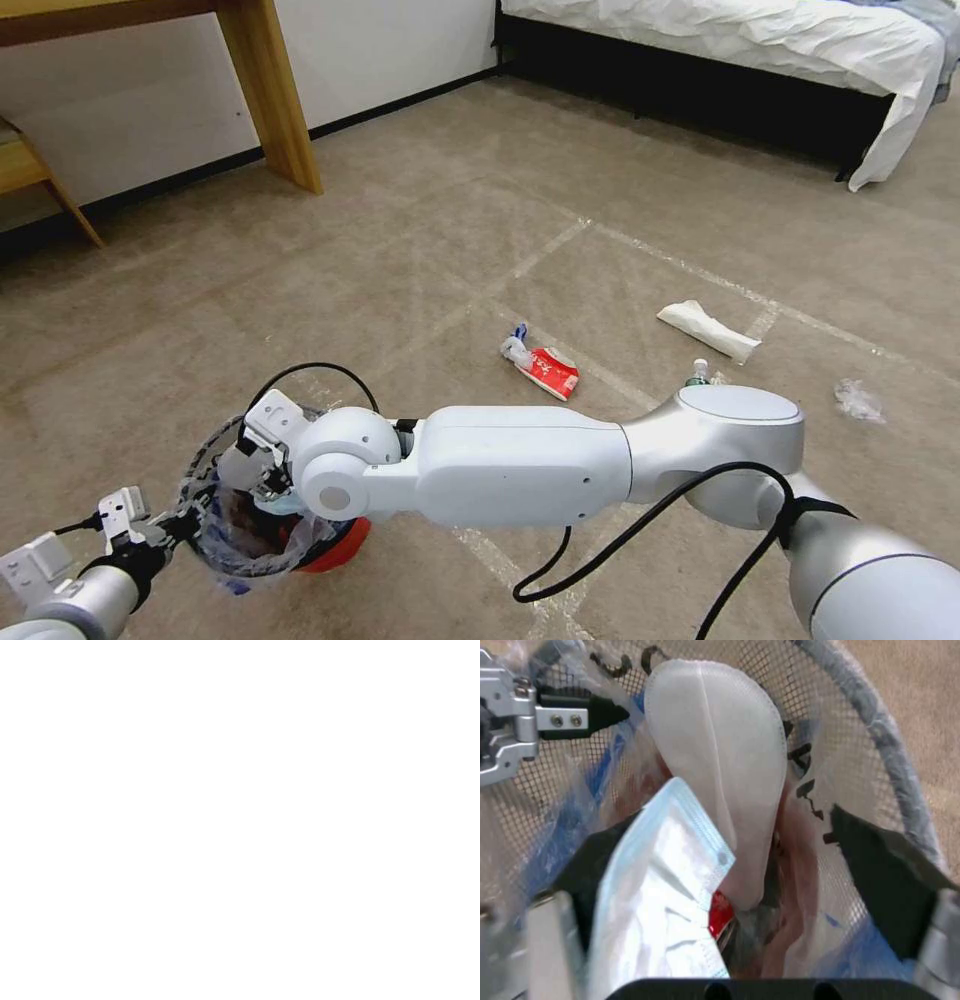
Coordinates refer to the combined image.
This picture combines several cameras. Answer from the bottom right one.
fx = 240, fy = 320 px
[request] What's the camera depth reading for the point at (x=928, y=658) (millimetres)? Roughly is fine. Digits only.
[reply] 645
[request] how far away is the point at (x=893, y=700) from the camera in this shot
[millimetres] Roughly is fine. Digits only.
[reply] 599
[request] Range to the point at (x=931, y=802) (millimetres)? Roughly is fine. Digits only.
[reply] 545
[request] In this picture, how far from the camera is the point at (x=913, y=658) (millimetres)? Roughly is fine. Digits only.
[reply] 639
[request] Where along the depth axis is the point at (x=923, y=670), counting from the camera (millimetres)? Roughly is fine. Digits only.
[reply] 633
[request] What's the range from the camera to the point at (x=916, y=675) (millimetres)? Roughly is fine. Digits only.
[reply] 626
[request] Estimate depth: the point at (x=930, y=725). [millimetres] Roughly is fine. Digits only.
[reply] 594
